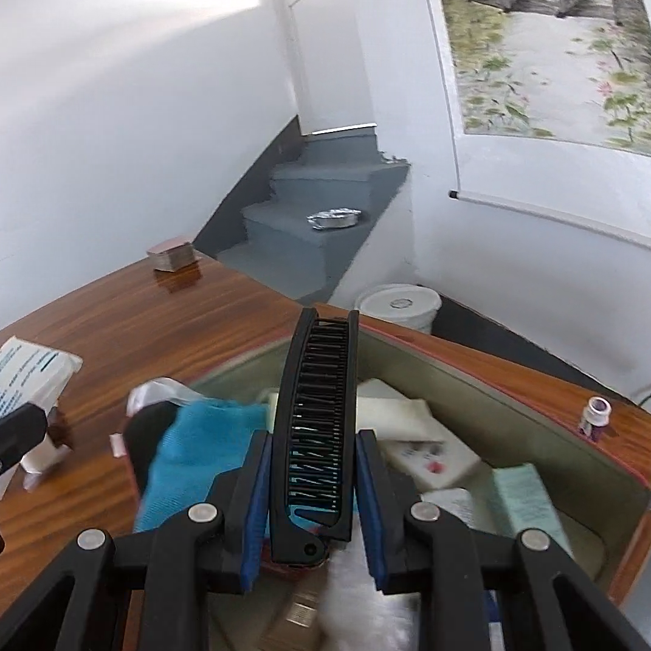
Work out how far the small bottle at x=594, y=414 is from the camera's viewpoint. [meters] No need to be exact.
Approximately 0.49 meters.
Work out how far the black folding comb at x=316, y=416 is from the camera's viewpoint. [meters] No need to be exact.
Approximately 0.12 meters.
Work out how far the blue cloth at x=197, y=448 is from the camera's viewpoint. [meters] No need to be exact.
Approximately 0.18 meters.
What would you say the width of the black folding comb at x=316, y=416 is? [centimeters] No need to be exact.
roughly 3 centimeters
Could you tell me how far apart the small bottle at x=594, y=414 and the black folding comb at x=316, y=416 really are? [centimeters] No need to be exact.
About 60 centimeters apart.
